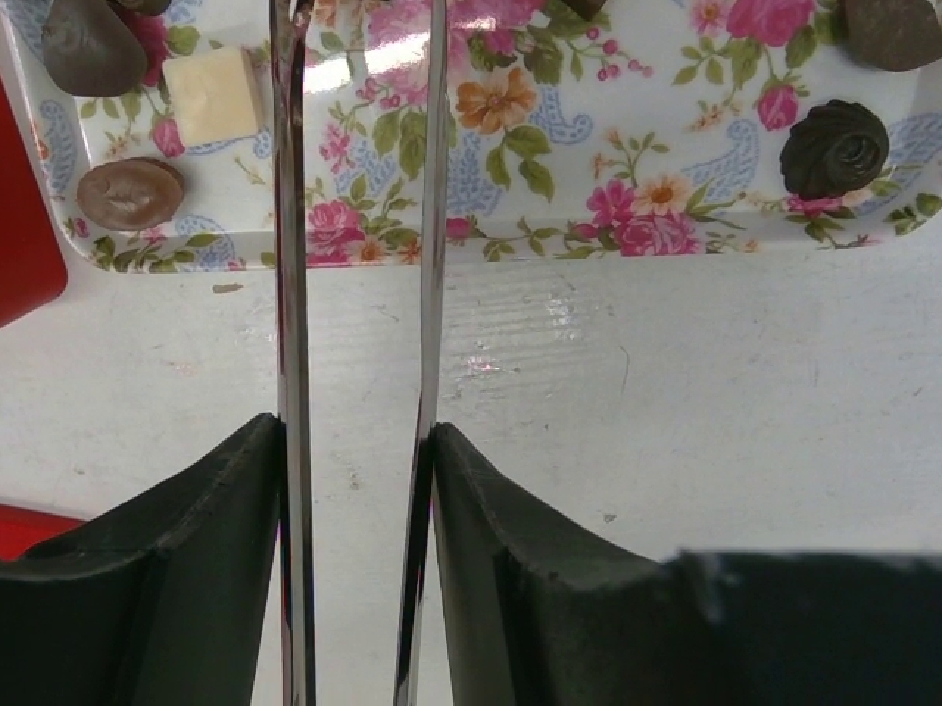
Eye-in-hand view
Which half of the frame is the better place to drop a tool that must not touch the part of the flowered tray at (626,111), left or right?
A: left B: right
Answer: A
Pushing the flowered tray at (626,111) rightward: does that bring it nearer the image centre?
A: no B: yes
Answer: A
